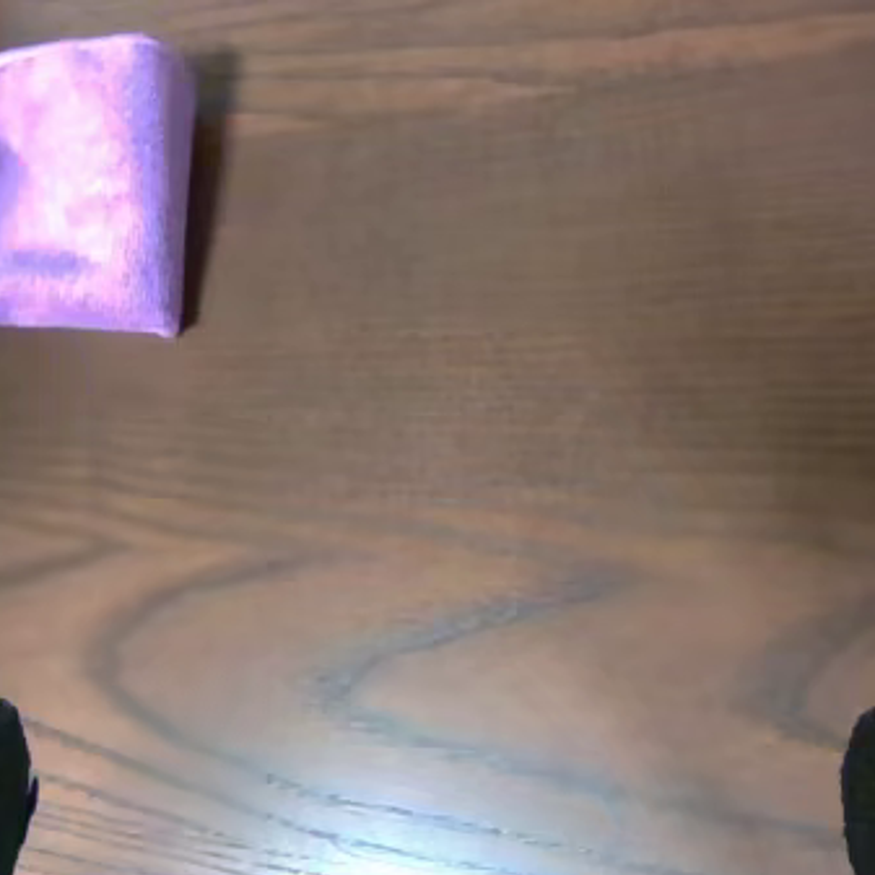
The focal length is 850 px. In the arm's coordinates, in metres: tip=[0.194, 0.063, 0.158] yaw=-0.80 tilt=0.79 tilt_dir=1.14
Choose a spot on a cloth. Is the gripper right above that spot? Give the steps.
Cloth: at (32, 242)
Where the gripper would land: (621, 741)
Error right in the image ≈ -0.226 m
Error up in the image ≈ 0.193 m
Image right, in the arm's axes = (cos(yaw), sin(yaw)) = (cos(-0.80), sin(-0.80)) = (0.697, -0.717)
Image up, in the arm's axes = (-sin(yaw), cos(yaw)) = (0.717, 0.697)
Move = error right · image right + error up · image up = -0.226 · (0.697, -0.717) + 0.193 · (0.717, 0.697) = (-0.019, 0.297) m
New position = tip + move = (0.194, 0.063) + (-0.019, 0.297) = (0.175, 0.360) m
Length of the move = √((-0.019)² + 0.297²) = 0.298 m
Lined up (within 0.02 m)? 0.298 ≥ 0.02, so no
